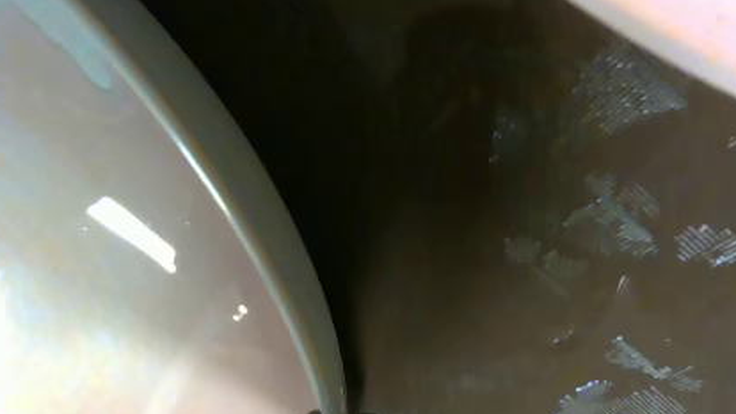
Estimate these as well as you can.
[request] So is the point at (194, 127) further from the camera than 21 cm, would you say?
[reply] no
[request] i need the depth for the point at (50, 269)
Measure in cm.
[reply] 11.0 cm from the camera.
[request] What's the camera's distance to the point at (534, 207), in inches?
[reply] Somewhere near 3.0 in.
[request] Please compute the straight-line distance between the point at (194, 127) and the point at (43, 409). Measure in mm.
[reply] ~95 mm
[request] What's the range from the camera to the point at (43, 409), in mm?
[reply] I'd estimate 134 mm.
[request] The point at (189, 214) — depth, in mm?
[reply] That's 92 mm.
